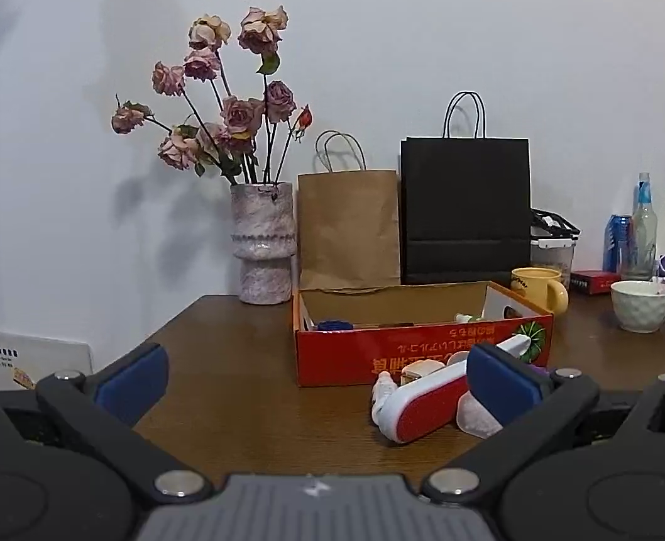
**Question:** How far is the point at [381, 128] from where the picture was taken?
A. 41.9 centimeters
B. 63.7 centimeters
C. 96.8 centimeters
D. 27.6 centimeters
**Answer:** C

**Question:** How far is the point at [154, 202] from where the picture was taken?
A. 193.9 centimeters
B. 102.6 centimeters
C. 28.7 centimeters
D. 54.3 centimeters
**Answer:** B

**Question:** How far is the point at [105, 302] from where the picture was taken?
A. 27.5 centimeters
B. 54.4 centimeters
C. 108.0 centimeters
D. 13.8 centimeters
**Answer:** C

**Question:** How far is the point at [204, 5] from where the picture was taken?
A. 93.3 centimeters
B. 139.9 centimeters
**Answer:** A

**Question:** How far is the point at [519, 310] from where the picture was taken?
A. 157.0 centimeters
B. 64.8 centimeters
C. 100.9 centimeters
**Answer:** B

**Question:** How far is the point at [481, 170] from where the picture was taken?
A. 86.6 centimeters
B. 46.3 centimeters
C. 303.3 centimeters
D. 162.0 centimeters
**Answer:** A

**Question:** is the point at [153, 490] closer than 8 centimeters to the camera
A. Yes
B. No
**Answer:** A

